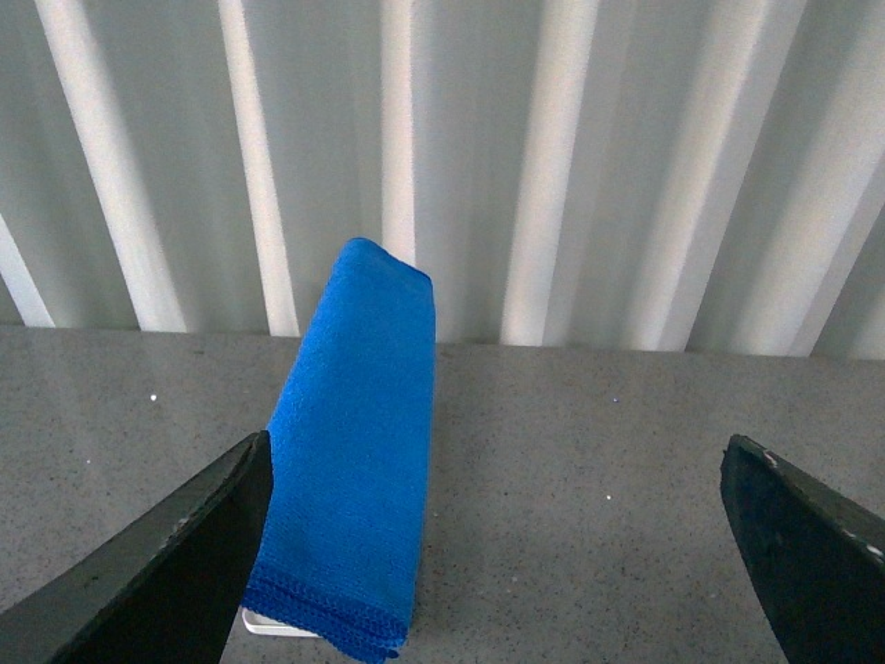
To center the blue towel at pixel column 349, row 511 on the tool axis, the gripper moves 0.053 m to the left and 0.135 m down.
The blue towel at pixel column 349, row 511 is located 0.183 m from the end effector's fingertips.
